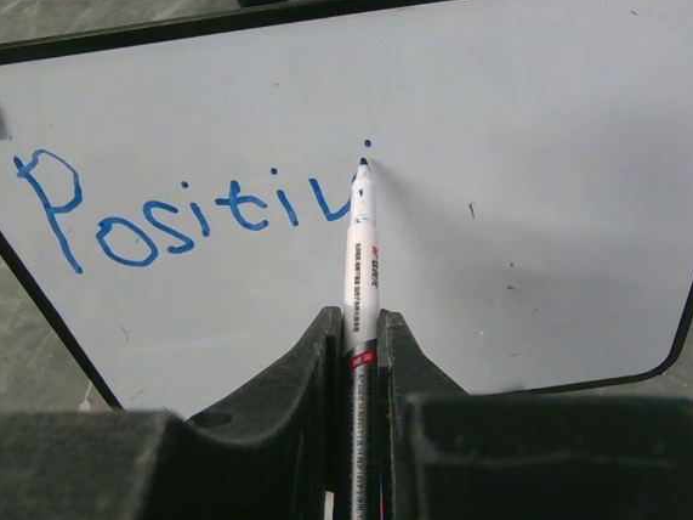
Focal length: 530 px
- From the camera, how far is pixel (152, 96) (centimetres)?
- It's about 18.1 centimetres away.
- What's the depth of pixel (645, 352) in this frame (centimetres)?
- It's roughly 26.2 centimetres from the lens.
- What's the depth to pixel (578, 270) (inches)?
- Estimated at 8.9 inches.
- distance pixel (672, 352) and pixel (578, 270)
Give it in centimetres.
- Somewhere around 8.9 centimetres.
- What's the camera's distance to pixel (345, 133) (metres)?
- I'd estimate 0.188 metres.
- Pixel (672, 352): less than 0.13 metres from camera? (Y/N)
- N
